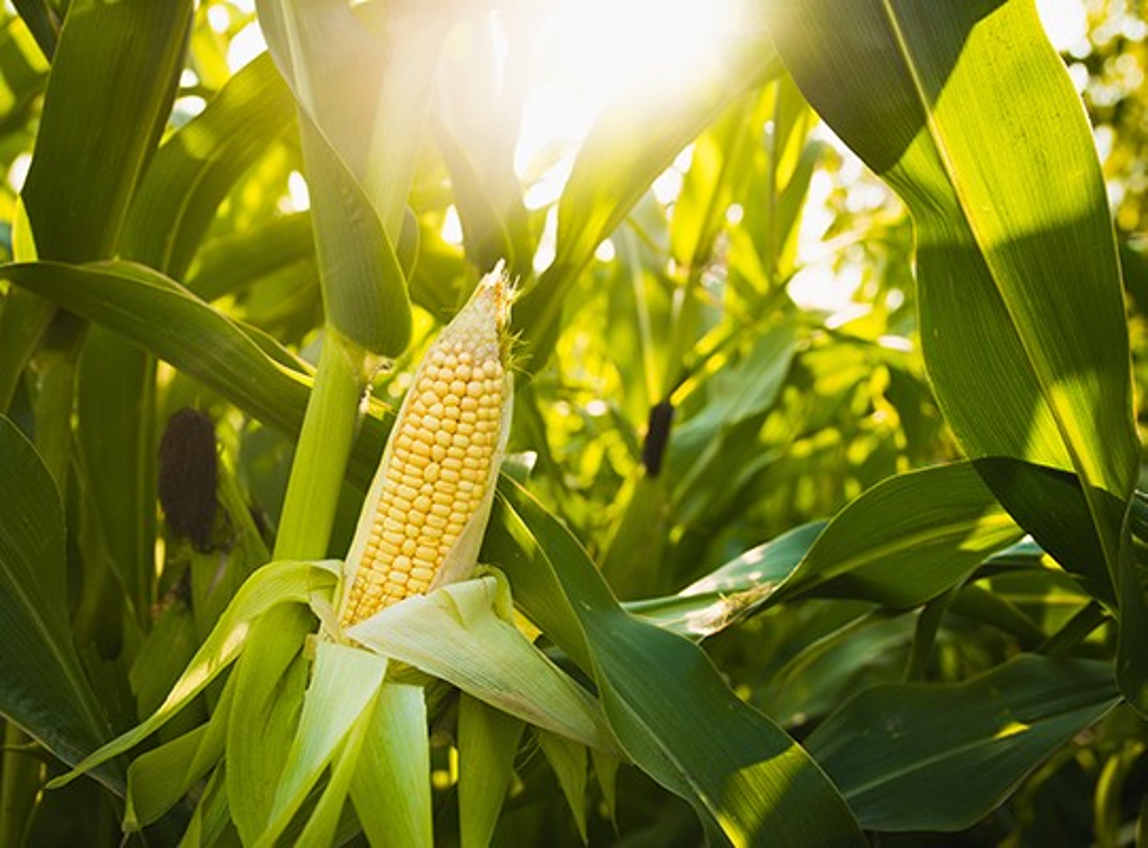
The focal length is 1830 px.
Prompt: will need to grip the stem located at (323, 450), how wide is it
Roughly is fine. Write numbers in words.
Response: two centimetres

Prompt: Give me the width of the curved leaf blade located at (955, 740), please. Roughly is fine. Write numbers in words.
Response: eight centimetres

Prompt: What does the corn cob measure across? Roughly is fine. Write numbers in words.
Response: five centimetres

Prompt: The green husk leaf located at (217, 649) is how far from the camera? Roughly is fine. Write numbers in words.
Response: eighty-one centimetres

